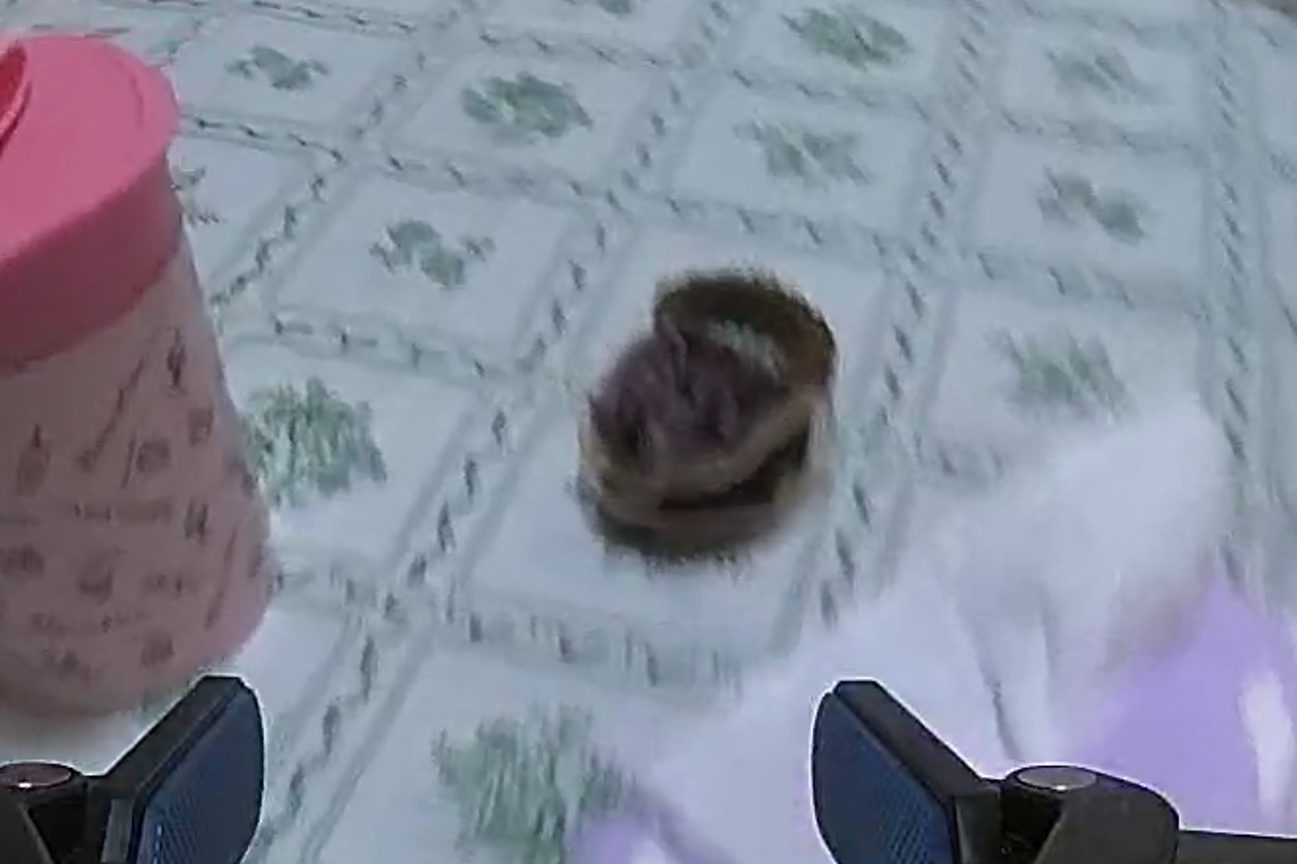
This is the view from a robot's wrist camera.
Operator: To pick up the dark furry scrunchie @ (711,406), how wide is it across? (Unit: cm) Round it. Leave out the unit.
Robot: 6
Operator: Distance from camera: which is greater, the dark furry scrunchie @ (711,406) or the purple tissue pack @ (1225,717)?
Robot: dark furry scrunchie
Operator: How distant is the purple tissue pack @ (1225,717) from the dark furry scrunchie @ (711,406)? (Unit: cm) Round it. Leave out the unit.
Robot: 15
